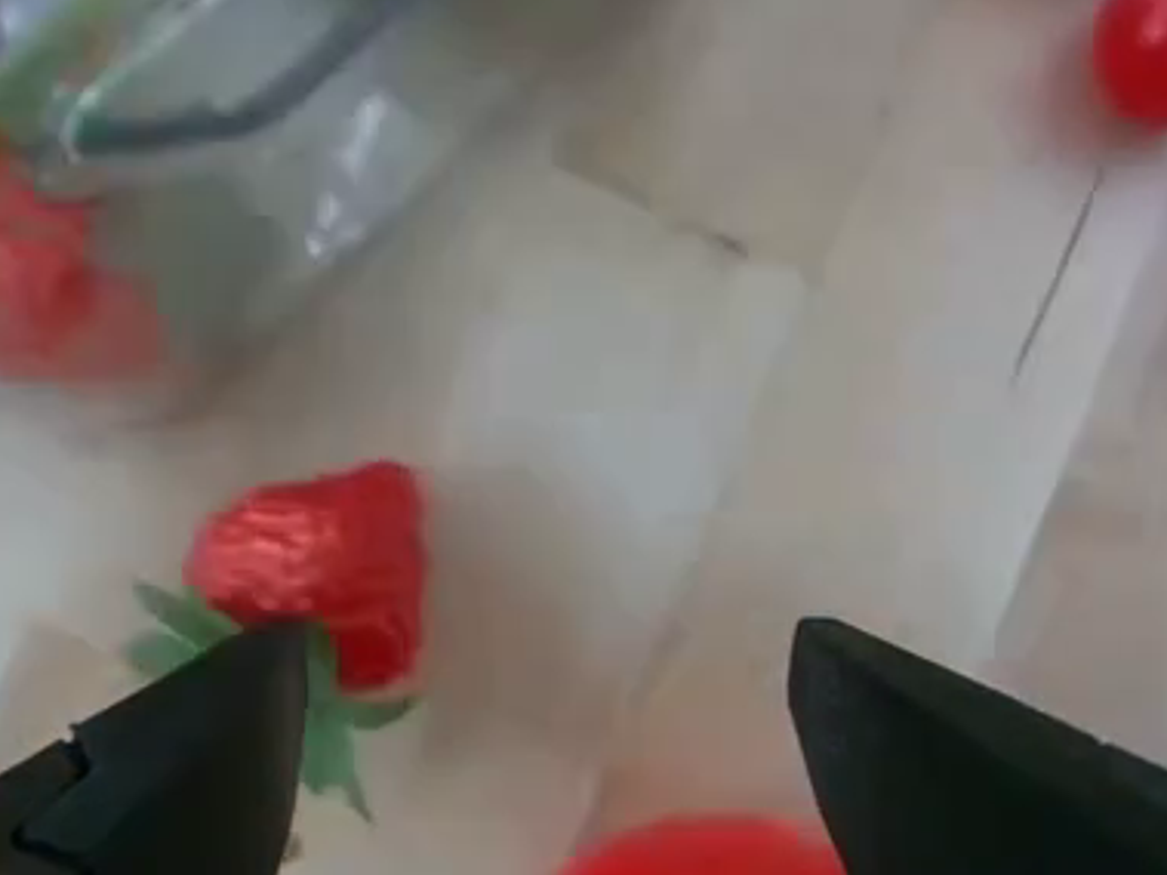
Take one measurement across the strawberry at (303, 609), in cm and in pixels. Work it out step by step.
True size ≈ 3.1 cm
Edges: (186, 564), (416, 653)
Size in the image = √((416 − 186)² + (653 − 564)²) = 247 px
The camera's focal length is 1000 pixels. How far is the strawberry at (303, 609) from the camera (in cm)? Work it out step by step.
Depth = focal length × true size / size in the image = 1000 × 3.1 / 247 = 12.6 cm
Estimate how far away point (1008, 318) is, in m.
0.150
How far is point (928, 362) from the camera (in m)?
0.150
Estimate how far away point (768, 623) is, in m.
0.149
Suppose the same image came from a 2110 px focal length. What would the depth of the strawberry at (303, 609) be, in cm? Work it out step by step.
Depth = focal length × true size / size in the image = 2110 × 3.1 / 247 = 26.5 cm
